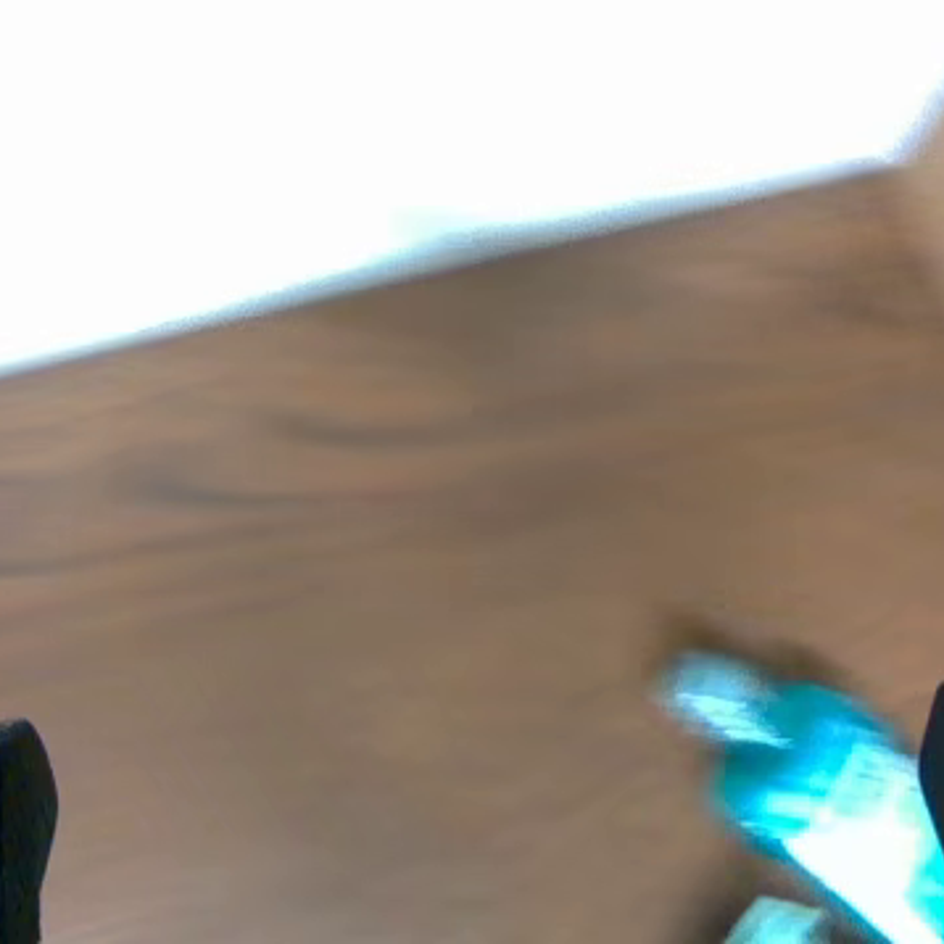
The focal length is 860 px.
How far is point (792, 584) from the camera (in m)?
0.437
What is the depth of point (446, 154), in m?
0.367
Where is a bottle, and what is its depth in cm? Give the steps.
Pixel: (816, 781)
Endpoints: (779, 859), (879, 720)
Size in pixels = sqrt((879 - 779)^2 + (859 - 720)^2) = 171 px
Actual size ≈ 7.6 cm
Depth = focal length * actual size / size in pixels = 860 * 7.6 / 171 = 38.2 cm
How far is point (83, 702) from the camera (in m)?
0.396
